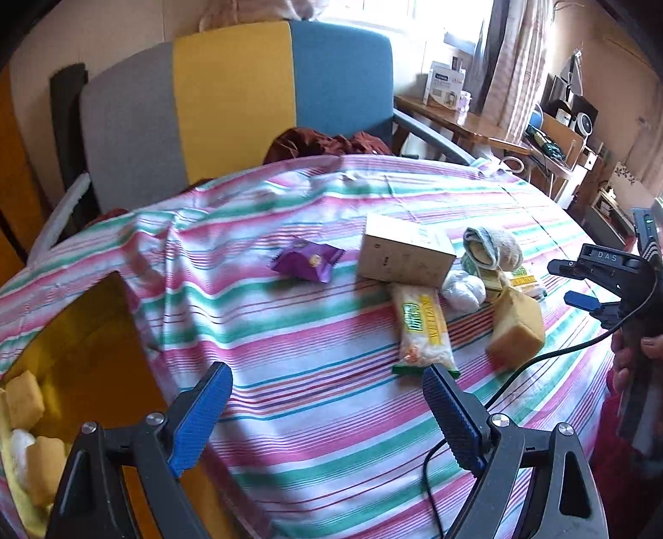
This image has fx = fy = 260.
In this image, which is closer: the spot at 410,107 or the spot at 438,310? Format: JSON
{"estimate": "spot at 438,310"}
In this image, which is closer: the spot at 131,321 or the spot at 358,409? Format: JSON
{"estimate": "spot at 358,409"}
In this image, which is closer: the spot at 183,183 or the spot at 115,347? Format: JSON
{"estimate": "spot at 115,347"}
